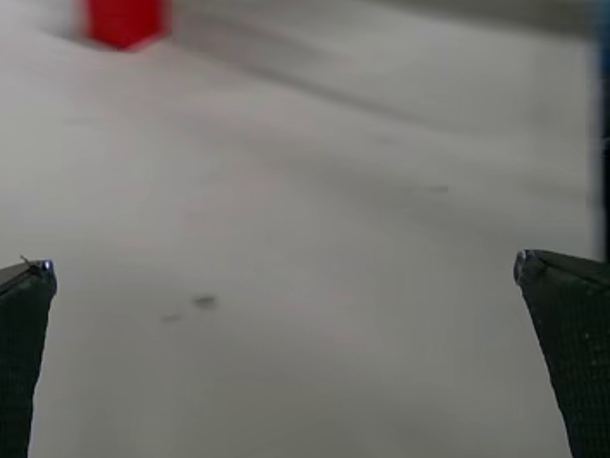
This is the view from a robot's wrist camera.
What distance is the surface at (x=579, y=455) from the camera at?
9.0 cm
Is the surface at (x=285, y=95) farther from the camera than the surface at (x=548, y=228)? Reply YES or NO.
YES
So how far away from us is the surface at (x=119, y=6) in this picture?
31.7 cm
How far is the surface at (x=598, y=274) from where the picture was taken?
8.9 cm
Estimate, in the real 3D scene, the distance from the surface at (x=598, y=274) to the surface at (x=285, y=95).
24.1 cm
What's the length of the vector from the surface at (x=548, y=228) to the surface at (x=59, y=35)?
25.2 cm
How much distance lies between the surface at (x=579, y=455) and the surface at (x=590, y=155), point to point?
23.2 cm
